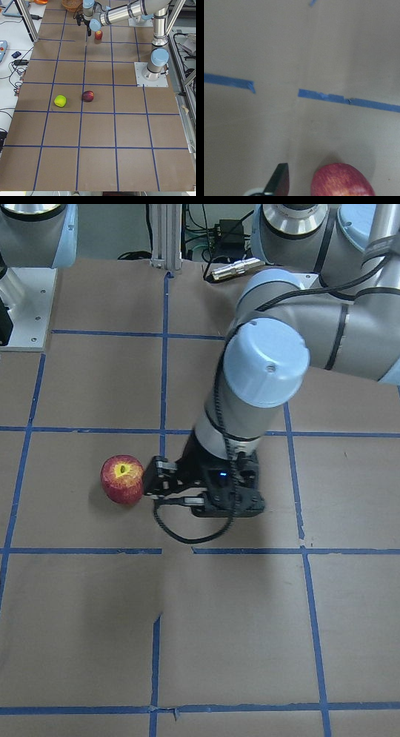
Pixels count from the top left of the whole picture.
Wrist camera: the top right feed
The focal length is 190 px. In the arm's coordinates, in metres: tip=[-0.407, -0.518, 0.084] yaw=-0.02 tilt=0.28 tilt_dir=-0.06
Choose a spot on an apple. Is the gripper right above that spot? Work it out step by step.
Apple: pixel (342, 180)
Where the gripper would land: (320, 134)
Error right in the image ≈ 0.014 m
Error up in the image ≈ -0.043 m
Image right, in the arm's axes = (cos(yaw), sin(yaw)) = (cos(-0.02), sin(-0.02)) = (1.000, -0.020)
Image up, in the arm's axes = (-sin(yaw), cos(yaw)) = (0.020, 1.000)
Move = error right · image right + error up · image up = 0.014 · (1.000, -0.020) + (-0.043) · (0.020, 1.000) = (0.013, -0.043) m
Goal = tip + move = (-0.407, -0.518) + (0.013, -0.043) = (-0.394, -0.561) m
Length of the move = √(0.013² + (-0.043)²) = 0.045 m
Lined up (within 0.02 m)? 0.045 ≥ 0.02, so no
